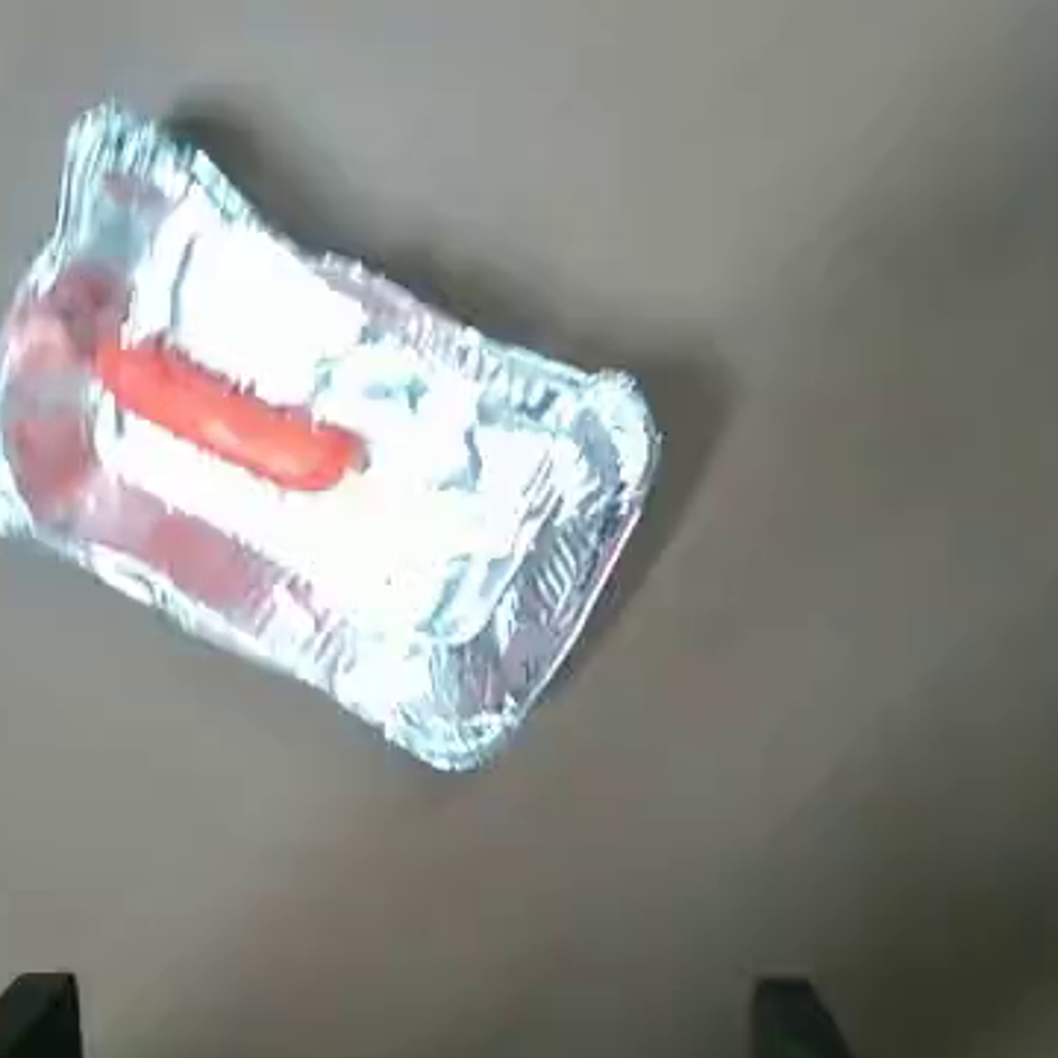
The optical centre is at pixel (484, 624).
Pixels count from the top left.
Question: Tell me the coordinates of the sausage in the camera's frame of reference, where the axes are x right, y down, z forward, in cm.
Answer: -7.6, -6.7, 42.9

